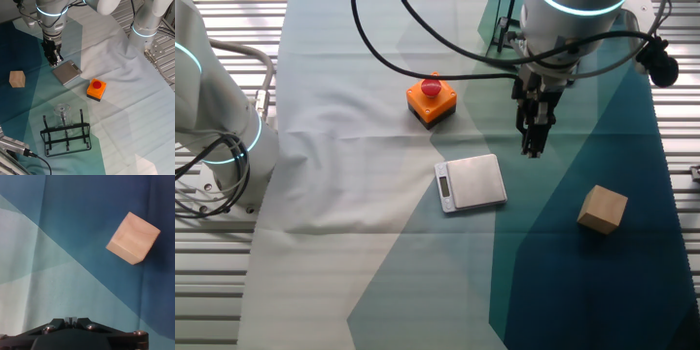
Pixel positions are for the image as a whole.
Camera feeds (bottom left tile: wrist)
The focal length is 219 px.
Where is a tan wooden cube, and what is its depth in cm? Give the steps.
Location: (133, 238)
Opposite edges: (121, 258), (145, 220)
Span in pixels = √((145 - 121)² + (258 - 220)²) = 45 px
Actual span ≈ 7.9 cm
Depth = focal length · actual span / span in pixels = 219 · 7.9 / 45 = 38.4 cm
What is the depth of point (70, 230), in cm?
42.1
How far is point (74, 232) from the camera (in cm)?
42.1
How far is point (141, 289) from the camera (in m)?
0.407
